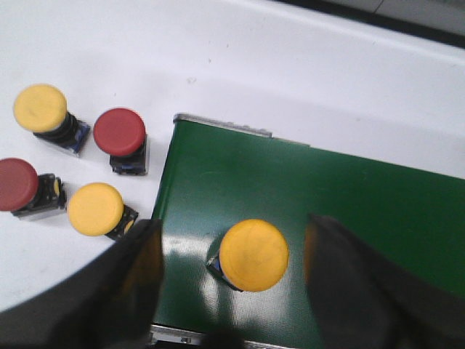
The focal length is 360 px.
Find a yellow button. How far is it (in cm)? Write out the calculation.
Pixel: (254, 250)
Endpoints: (254, 219), (254, 291)
Size in pixels = 291 - 219 = 72 px
Actual size: about 3.8 cm
Distance = focal length * actual size / size in pixels = 360 * 3.8 / 72 = 19.0 cm
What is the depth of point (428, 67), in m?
0.405
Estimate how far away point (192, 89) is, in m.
0.367
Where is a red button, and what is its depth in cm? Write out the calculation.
Pixel: (118, 129)
Endpoints: (94, 132), (145, 132)
Size in pixels = 145 - 94 = 51 px
Actual size: about 3.8 cm
Distance = focal length * actual size / size in pixels = 360 * 3.8 / 51 = 26.8 cm
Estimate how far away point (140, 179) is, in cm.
33.6
